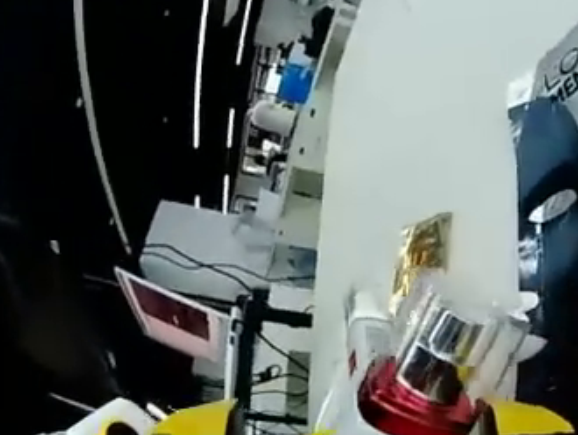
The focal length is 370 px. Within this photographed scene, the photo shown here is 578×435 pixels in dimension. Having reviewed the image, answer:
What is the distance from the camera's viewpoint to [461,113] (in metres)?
0.193

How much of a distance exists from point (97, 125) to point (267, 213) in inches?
79.07

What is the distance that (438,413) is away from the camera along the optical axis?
0.281ft

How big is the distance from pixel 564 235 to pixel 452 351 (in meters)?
0.054

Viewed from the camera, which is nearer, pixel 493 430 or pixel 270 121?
pixel 493 430

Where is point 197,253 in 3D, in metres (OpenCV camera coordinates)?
(-1.196, 0.444, 4.674)

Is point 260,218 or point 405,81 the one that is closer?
point 405,81

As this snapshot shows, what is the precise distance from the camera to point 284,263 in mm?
4266

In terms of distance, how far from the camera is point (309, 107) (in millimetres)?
2704

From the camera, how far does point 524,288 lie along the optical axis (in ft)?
0.366

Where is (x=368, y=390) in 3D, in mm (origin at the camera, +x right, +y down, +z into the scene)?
(22, 51, 98)

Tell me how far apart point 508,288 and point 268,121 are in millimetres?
4831

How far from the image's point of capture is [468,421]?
3.34 inches

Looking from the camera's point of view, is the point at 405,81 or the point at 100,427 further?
the point at 405,81

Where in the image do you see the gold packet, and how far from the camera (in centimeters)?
(421, 249), 21.8 centimeters

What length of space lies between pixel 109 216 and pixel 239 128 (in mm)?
2706

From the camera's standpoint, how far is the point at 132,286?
68.3cm

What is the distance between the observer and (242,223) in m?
4.366
